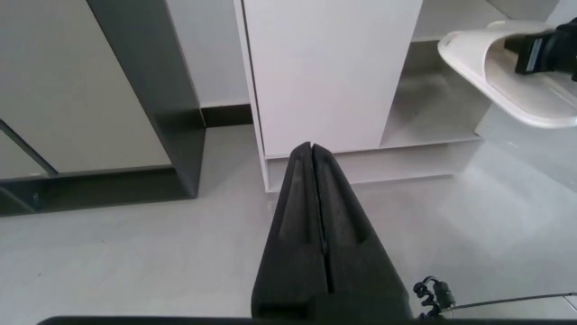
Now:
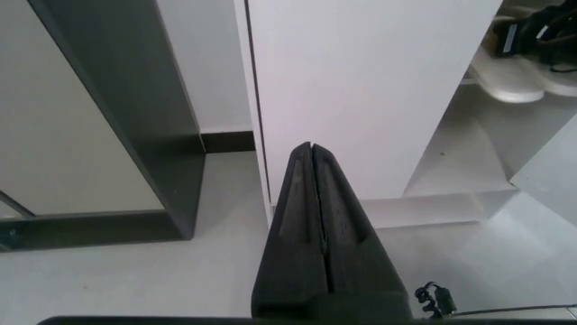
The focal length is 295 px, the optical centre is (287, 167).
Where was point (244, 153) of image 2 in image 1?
[241, 127]
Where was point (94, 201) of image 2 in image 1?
[111, 158]
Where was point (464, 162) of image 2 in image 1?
[435, 118]
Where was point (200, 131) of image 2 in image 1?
[200, 105]
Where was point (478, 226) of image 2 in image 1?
[453, 179]
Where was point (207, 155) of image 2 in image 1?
[207, 130]
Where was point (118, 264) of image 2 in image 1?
[131, 222]
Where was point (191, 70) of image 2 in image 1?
[192, 47]
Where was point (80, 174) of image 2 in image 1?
[100, 130]
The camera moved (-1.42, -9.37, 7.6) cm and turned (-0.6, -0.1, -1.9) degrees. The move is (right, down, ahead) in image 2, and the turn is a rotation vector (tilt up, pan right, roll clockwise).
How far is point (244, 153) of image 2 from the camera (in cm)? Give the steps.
In image 1: (241, 127)
Lens distortion: small
Without the rotation = (241, 127) rotated by (0.6, 0.1, 1.9) degrees = (243, 122)
Shift in y = 122 - 153 = -31 px
Pixels from centre = 122 - 167 = -45 px
Depth = (focal length * move down - pixels from centre * move ahead) / shift = (295 * (-9.37) - (-45) * 7.6) / (-31) = (-2764.15 - (-342)) / (-31) = -2422.15 / (-31) = 78.1 cm
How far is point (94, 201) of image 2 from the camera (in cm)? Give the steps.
In image 1: (111, 158)
Lens distortion: small
Without the rotation = (111, 158) rotated by (0.6, 0.1, 1.9) degrees = (112, 149)
Shift in y = 149 - 201 = -52 px
Pixels from centre = 149 - 167 = -18 px
Depth = (focal length * move down - pixels from centre * move ahead) / shift = (295 * (-9.37) - (-18) * 7.6) / (-52) = (-2764.15 - (-136.8)) / (-52) = -2627.35 / (-52) = 50.5 cm
